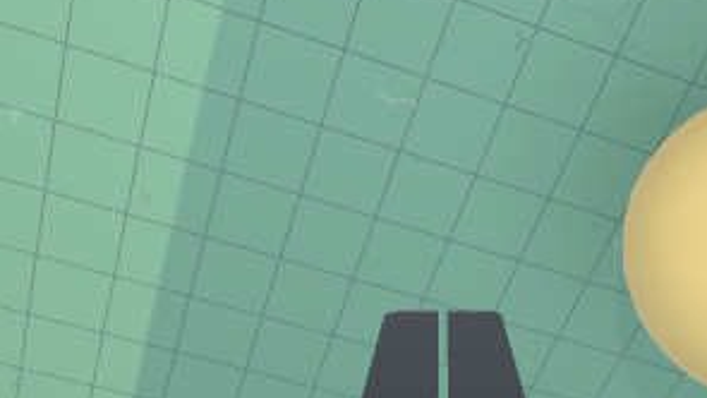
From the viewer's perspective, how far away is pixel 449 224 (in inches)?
8.11

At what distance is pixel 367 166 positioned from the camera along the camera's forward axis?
0.658 feet

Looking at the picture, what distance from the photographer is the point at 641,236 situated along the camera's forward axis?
159 millimetres

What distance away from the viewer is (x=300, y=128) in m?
0.197

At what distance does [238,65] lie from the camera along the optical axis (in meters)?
0.192

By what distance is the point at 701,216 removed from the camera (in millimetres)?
145
